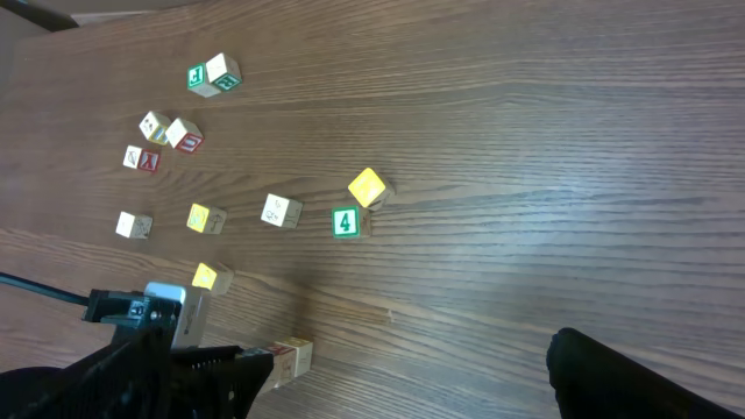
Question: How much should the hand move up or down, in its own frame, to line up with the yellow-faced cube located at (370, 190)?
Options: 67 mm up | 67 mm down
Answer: 67 mm down

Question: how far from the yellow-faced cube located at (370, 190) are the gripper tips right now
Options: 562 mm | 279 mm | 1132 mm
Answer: 279 mm

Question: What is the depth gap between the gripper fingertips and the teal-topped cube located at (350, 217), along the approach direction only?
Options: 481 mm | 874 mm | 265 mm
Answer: 265 mm

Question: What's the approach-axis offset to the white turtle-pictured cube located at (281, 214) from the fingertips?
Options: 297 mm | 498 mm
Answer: 297 mm

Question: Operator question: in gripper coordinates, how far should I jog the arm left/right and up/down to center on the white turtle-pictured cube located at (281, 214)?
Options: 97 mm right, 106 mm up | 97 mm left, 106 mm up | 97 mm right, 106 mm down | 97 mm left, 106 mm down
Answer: 97 mm left, 106 mm down

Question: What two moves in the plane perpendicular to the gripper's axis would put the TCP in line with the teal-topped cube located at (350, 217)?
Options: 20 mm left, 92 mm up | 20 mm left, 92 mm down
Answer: 20 mm left, 92 mm down

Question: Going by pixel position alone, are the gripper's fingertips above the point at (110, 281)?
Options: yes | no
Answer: no

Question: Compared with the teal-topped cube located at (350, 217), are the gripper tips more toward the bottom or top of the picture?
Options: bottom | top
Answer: bottom

